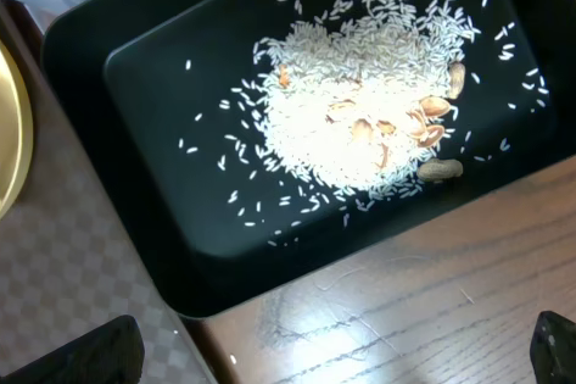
What's the z-distance of the black tray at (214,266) from the camera? Around 26.8 centimeters
lateral delta fingertips to the black tray Left 7.8 centimeters
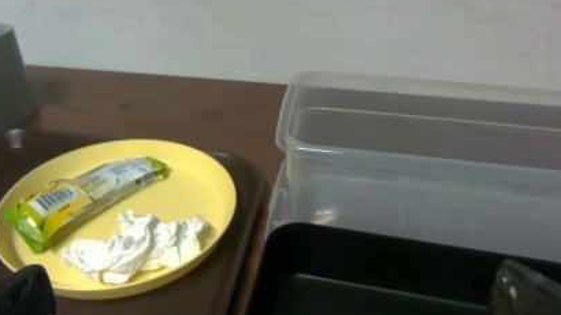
What's the z-distance of the plate at (199,192) from the camera? Around 39.2 centimeters
lateral delta fingertips to the plate at (199,192) Left 5.8 centimeters
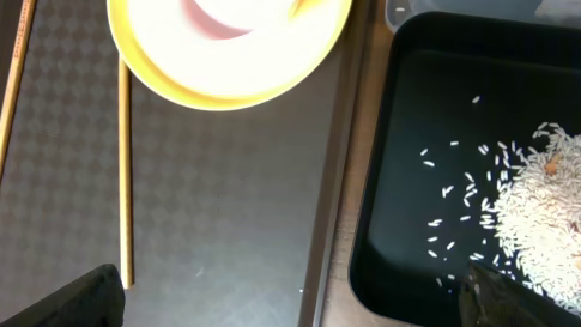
What's the z-distance of the black tray at (539,68) from the camera? Around 25.9 centimeters
lateral delta fingertips to the black tray at (539,68) Right 17.1 centimeters
